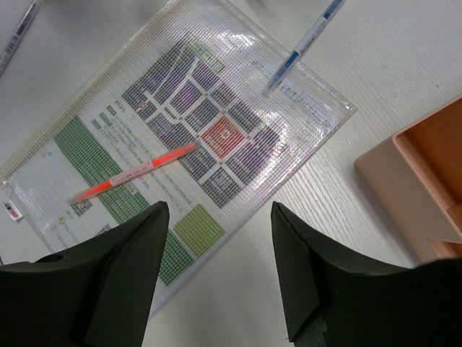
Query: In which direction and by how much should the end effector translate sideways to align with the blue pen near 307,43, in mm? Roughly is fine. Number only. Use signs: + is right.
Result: 84
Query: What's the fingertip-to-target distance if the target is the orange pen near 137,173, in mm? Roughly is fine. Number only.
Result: 169
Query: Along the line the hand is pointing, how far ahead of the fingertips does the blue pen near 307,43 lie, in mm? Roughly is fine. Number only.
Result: 210
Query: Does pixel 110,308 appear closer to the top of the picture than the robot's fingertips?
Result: no
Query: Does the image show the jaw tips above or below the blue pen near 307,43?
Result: below
